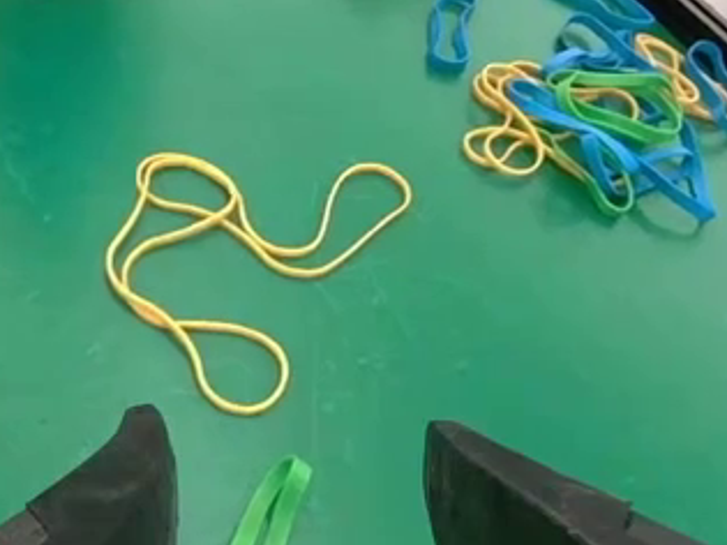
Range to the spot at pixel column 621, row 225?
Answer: 36.9 centimeters
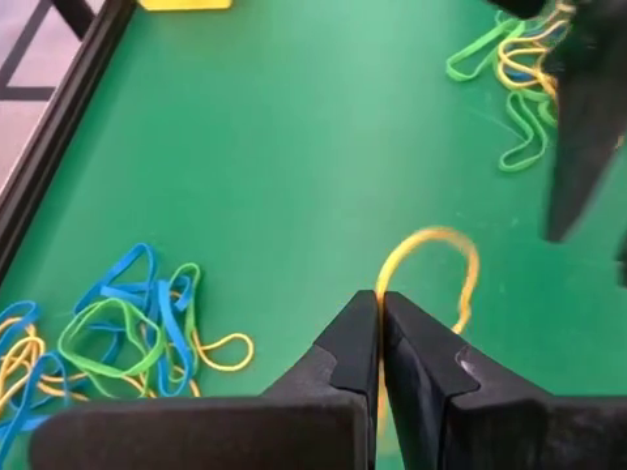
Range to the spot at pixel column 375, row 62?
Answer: 35.6 centimeters
